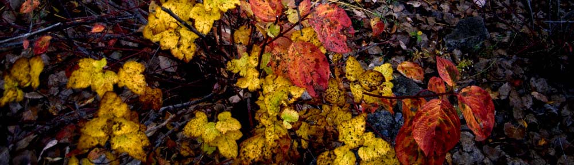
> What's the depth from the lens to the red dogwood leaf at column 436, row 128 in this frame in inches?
around 16.6 inches
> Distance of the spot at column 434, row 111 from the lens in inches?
around 17.0 inches
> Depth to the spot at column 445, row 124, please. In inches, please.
around 16.7 inches
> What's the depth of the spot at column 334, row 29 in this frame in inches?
around 17.6 inches
